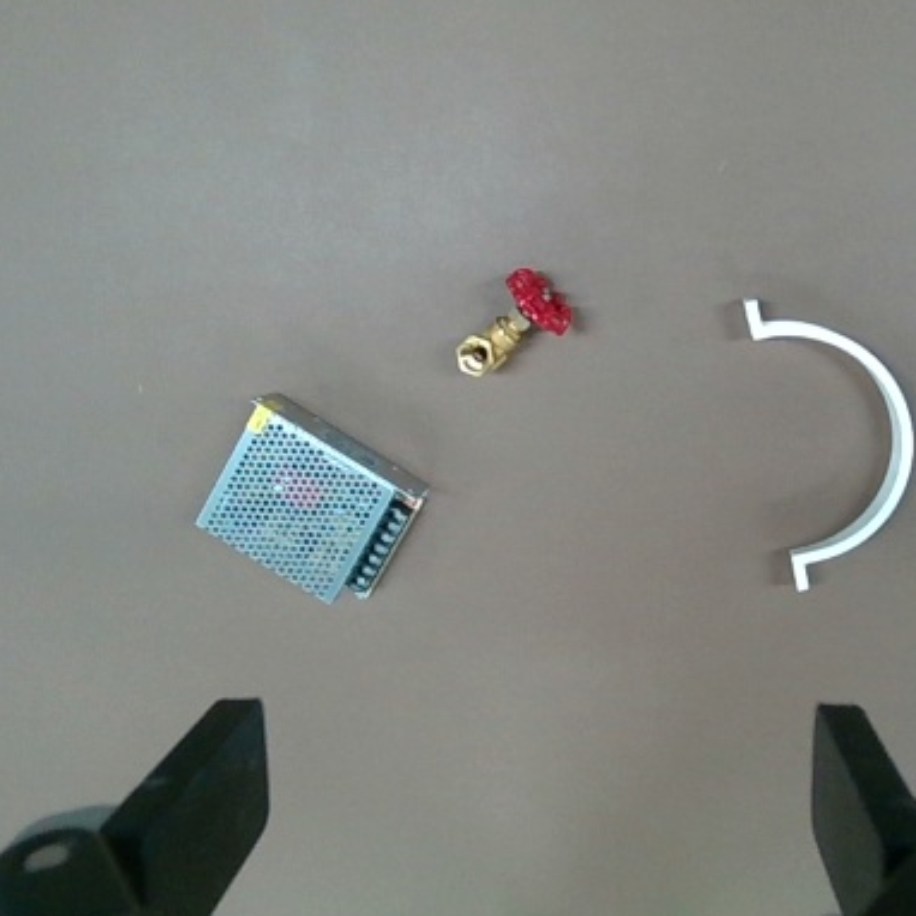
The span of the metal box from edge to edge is 126 mm.
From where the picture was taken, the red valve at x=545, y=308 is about 590 mm away.
